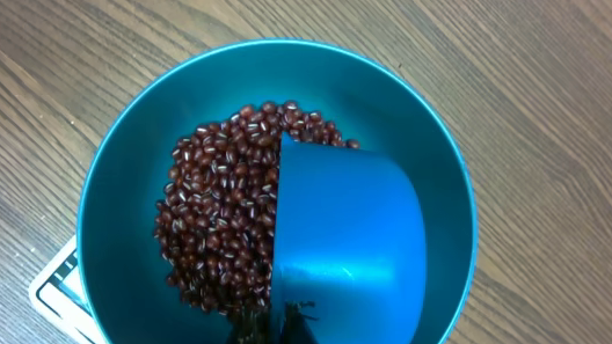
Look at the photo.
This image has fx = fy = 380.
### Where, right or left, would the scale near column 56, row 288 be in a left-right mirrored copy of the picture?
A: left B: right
B

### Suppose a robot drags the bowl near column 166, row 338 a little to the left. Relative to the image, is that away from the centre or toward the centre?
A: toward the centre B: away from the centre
B

